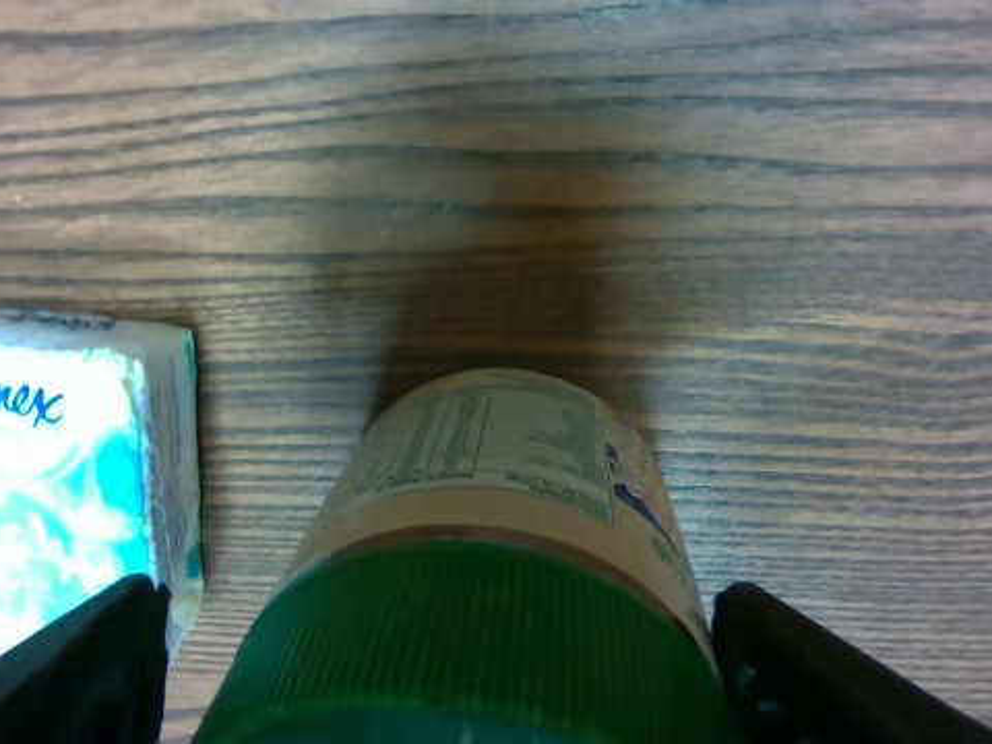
What left/right and up/down correction puts the green-lidded jar at (484, 610) dead ahead of the jaws? No need to be exact. Tell me briefly. I'd say 0 cm right and 2 cm up.
Compute the distance between the fingertips and the green lid at (432, 641). No need to be exact. Tell me briefly. roughly 3 cm
